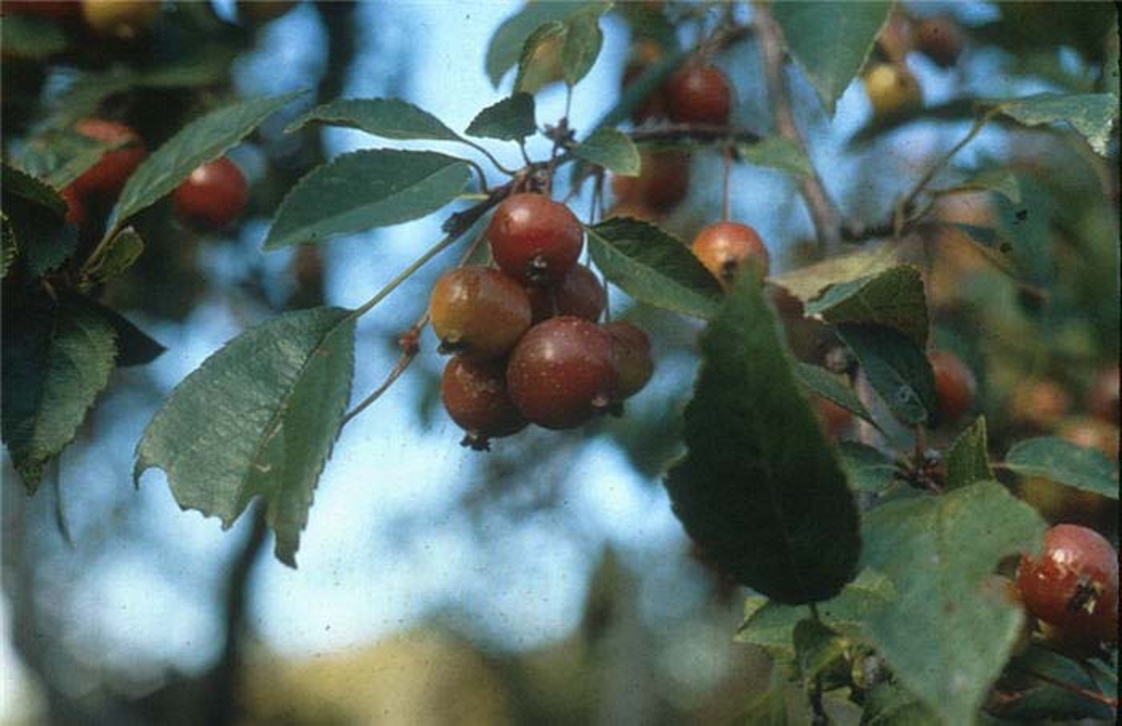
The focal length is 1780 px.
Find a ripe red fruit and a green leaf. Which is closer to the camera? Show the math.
Ripe red fruit: at (1074, 584), depth ~ 34.4 cm
Green leaf: at (760, 465), depth ~ 29.4 cm
Comparison: 29.4 < 34.4
Closer to the camera: green leaf
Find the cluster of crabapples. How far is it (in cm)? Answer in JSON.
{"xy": [532, 330], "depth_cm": 37.7}
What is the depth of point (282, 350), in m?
0.37
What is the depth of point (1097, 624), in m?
0.35
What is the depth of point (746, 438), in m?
0.29
